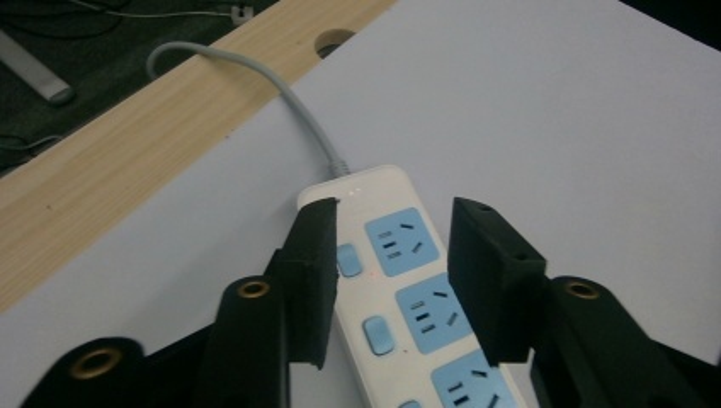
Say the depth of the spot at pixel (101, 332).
19.7 centimeters.
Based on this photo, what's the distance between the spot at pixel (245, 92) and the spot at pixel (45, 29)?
131.1 centimeters.
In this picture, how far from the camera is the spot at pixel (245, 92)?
30.3 centimeters.
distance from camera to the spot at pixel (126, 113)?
28.3 centimeters.
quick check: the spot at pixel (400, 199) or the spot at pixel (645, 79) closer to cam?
The spot at pixel (400, 199).
